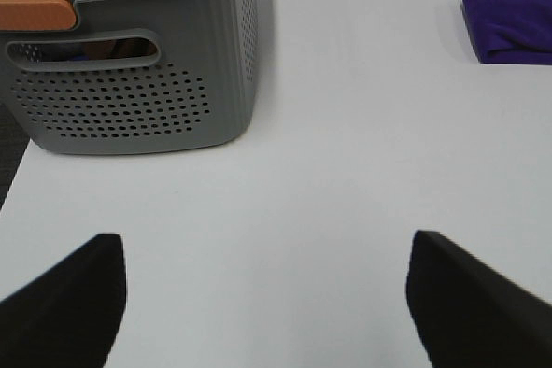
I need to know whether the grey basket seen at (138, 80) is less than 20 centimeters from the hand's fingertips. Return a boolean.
false
